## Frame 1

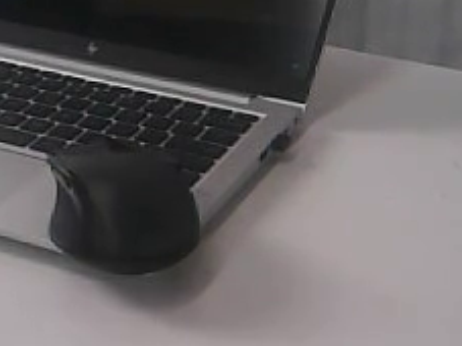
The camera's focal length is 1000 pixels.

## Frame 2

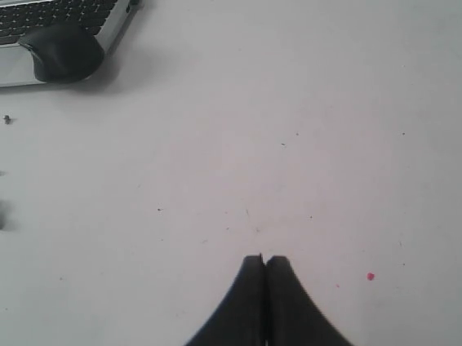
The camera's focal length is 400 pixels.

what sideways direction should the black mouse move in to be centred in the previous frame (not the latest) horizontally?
Right
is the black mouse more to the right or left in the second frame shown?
Left
